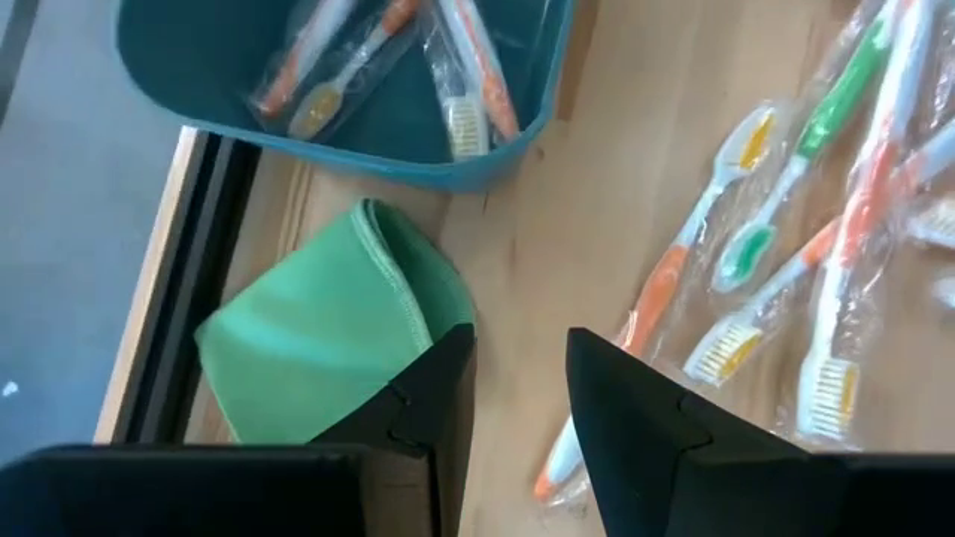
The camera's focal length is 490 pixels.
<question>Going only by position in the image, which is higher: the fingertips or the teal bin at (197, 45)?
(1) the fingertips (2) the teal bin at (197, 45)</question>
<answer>(2)</answer>
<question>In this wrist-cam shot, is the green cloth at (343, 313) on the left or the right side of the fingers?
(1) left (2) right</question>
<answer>(1)</answer>
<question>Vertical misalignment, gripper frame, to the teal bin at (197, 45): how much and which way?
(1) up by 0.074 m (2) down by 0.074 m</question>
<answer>(1)</answer>
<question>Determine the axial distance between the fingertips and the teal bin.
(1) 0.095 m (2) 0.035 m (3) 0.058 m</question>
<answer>(1)</answer>
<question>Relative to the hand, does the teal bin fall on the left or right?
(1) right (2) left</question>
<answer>(2)</answer>
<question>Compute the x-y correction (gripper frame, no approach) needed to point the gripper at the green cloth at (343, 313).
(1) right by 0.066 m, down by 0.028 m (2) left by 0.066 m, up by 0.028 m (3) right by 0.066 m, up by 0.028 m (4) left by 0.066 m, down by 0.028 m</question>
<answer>(4)</answer>
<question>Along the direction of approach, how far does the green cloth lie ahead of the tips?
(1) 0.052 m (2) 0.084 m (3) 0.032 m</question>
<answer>(2)</answer>
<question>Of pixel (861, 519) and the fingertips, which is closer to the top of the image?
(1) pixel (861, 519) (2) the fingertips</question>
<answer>(2)</answer>
